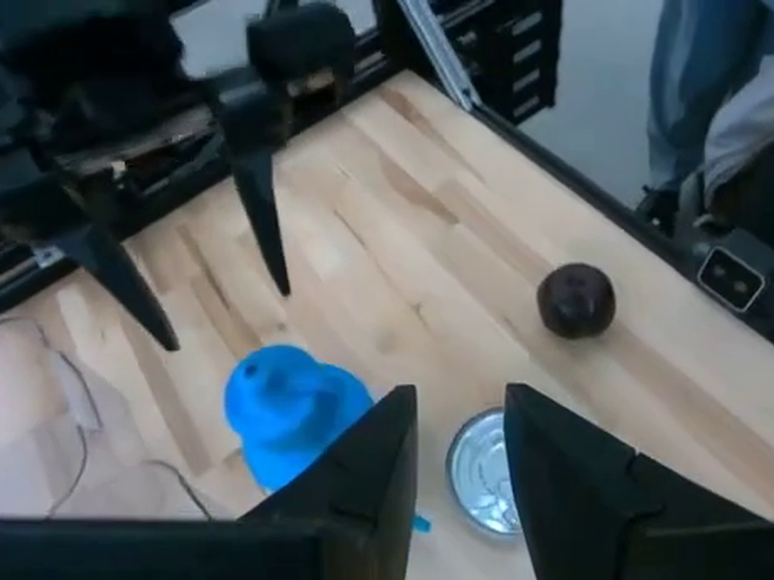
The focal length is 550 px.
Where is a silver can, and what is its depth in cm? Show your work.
Location: (478, 464)
Edge pixels: (471, 419), (489, 532)
Apparent size = sqrt((489 - 471)^2 + (532 - 419)^2) = 114 px
Actual size ≈ 7.3 cm
Depth = focal length * actual size / apparent size = 550 * 7.3 / 114 = 35.2 cm
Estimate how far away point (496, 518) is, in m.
0.341
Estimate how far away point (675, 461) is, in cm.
36.8
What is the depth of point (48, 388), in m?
0.482
